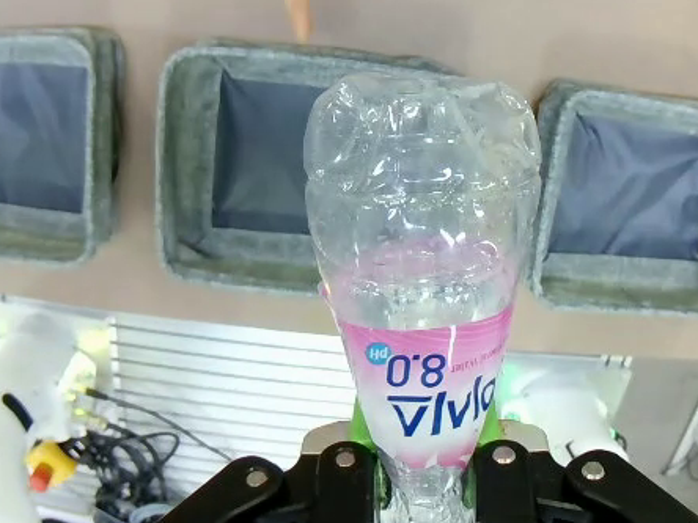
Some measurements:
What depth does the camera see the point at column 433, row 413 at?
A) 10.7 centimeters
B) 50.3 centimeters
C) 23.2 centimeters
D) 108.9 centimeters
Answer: A
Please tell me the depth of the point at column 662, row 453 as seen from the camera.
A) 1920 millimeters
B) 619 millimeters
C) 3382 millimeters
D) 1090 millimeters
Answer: A
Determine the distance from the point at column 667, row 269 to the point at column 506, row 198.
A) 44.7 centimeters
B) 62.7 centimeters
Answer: B
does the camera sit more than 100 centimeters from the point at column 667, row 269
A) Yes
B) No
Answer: B
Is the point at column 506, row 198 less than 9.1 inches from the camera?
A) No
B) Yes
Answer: B
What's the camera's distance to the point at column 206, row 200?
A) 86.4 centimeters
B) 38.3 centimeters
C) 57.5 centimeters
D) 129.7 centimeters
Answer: C
